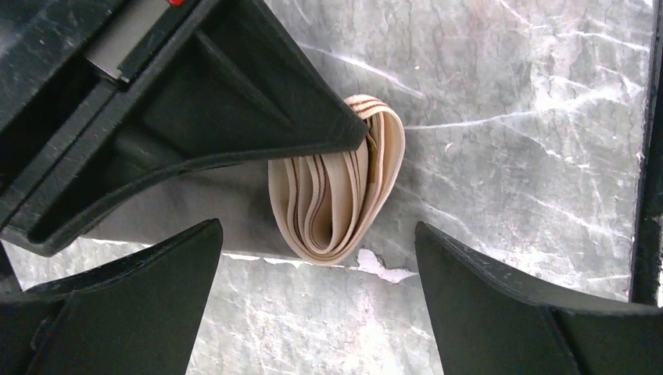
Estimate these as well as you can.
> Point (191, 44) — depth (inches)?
The depth is 4.2 inches.
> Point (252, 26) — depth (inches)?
The depth is 4.6 inches.
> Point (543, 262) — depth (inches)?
The depth is 6.7 inches.
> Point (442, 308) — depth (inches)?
The depth is 4.5 inches.
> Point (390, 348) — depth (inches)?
The depth is 7.4 inches.
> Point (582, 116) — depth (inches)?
The depth is 6.5 inches.
